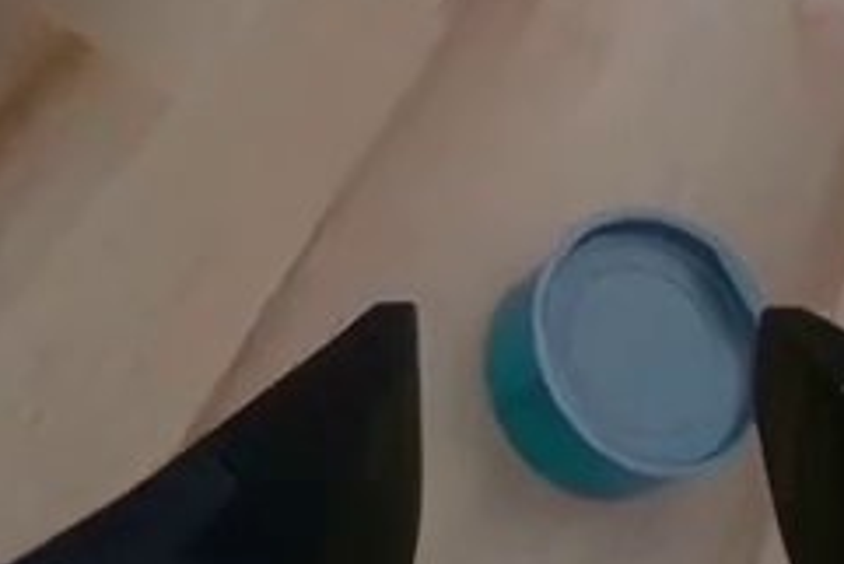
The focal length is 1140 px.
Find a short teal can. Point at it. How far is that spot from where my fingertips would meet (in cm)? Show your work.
Where the fingertips would meet: pixel (606, 367), depth: about 11.0 cm
Short teal can: pixel (621, 331), depth: about 27.6 cm
Ahead = object depth - fingertip depth = 27.6 - 11.0 = 16.6 cm
Right of the fingertips: about 1.9 cm
Down from the fingertips: about 2.0 cm
Straight-line distance = sqrt(ahead^2 + right^2 + down^2) = sqrt(16.6^2 + 1.9^2 + 2.0^2) = 16.8 cm
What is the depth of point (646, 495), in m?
0.288
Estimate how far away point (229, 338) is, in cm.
26.8
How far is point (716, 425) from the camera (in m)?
0.274
